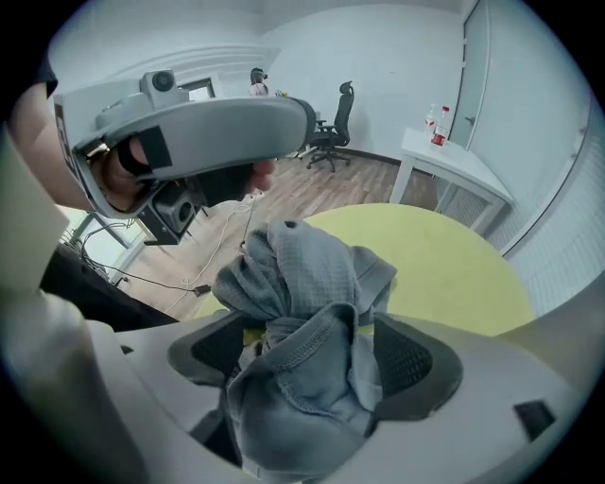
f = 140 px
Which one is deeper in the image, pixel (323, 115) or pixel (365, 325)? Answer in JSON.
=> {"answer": "pixel (323, 115)"}
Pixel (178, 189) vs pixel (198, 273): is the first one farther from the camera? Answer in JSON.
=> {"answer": false}
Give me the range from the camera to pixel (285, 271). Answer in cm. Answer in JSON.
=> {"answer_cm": 12.3}
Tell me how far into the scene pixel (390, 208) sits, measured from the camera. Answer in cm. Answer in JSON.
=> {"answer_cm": 30.8}
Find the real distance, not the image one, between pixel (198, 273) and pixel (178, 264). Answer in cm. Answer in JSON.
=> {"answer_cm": 38.5}
